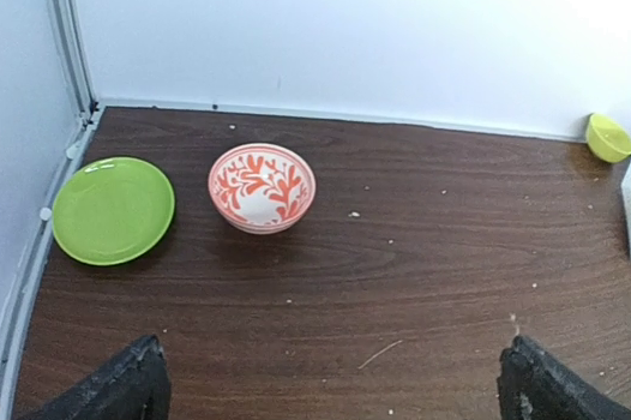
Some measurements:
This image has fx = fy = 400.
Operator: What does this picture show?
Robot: A few pieces of dishware sit on a dark wood-grain surface with pale walls around it, and dark gripper fingers show at the bottom corners.
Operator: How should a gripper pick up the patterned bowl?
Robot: Pinch it gently by the rim, with one finger inside and one outside, and keep it level as it lifts.
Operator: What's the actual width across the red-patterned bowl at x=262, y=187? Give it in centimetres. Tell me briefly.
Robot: 11.6 cm wide.
